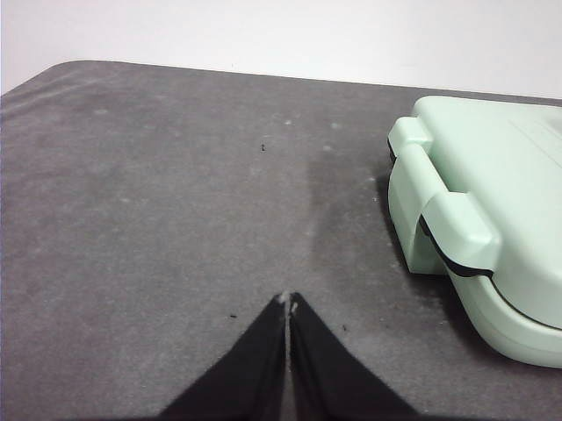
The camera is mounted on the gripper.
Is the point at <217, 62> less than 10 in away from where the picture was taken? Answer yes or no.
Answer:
No
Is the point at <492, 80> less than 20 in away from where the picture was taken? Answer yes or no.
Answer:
No
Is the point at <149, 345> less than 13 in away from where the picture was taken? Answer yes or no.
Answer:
Yes
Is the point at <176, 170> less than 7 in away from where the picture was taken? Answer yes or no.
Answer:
No
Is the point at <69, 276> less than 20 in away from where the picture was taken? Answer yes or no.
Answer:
Yes
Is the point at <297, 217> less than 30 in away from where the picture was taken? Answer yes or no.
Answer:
Yes
